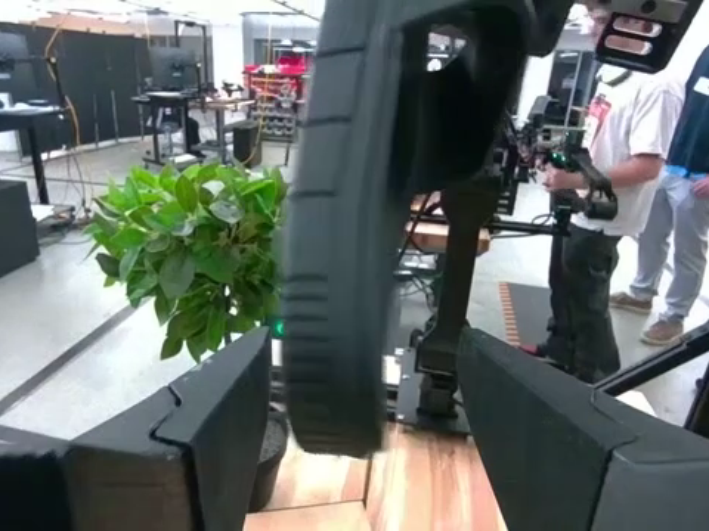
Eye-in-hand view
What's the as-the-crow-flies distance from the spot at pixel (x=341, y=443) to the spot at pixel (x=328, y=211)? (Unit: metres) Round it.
approx. 0.06m
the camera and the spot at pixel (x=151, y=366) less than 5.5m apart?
yes
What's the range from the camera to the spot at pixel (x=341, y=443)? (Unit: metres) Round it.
approx. 0.13m
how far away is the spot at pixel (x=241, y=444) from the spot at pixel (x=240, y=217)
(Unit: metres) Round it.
approx. 0.32m
